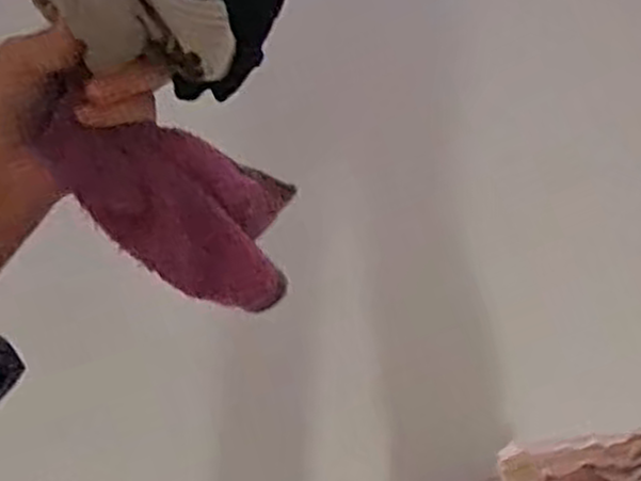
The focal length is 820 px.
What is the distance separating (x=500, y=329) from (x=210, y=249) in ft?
4.845

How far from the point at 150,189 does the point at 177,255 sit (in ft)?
0.165

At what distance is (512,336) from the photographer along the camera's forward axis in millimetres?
1845

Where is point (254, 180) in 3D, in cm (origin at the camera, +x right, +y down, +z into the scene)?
(-4.0, -3.6, 50.4)

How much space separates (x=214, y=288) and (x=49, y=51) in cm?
16.6

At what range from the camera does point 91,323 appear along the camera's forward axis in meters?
0.889

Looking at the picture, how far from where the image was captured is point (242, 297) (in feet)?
1.642

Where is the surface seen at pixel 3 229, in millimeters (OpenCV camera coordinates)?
(-165, -5, 440)

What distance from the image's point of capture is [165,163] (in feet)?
1.408

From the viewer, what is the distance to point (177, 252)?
0.465 meters

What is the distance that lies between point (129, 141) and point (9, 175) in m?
0.065

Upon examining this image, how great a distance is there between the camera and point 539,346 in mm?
1823

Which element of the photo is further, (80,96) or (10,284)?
(10,284)

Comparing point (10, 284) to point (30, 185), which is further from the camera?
point (10, 284)

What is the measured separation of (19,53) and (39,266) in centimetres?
46.1

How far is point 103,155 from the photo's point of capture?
0.425 m

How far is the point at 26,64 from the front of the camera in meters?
0.399

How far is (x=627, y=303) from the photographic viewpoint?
1.761 meters

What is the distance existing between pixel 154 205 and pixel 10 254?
0.269 ft

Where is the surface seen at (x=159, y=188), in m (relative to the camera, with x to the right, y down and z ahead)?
(-0.083, -0.027, 0.432)
